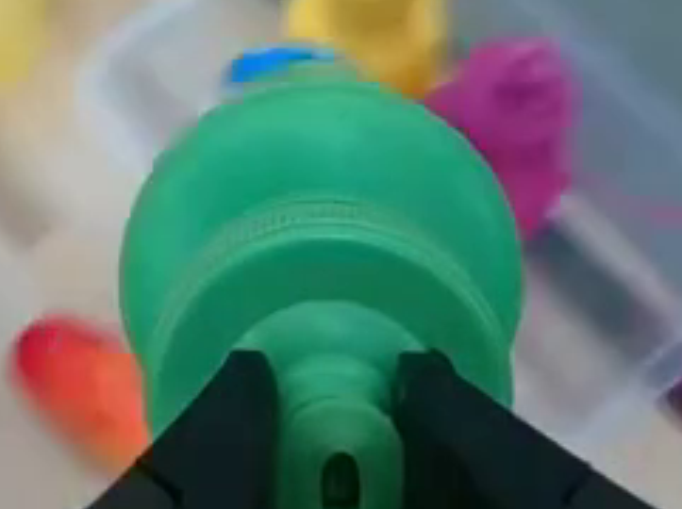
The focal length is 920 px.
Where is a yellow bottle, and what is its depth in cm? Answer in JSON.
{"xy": [366, 4], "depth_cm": 37.2}
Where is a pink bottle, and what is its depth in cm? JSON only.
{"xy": [505, 100], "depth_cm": 34.0}
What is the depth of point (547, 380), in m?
0.489
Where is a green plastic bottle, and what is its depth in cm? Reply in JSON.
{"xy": [321, 244], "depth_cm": 11.7}
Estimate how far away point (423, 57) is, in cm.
40.2
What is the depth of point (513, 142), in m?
0.343
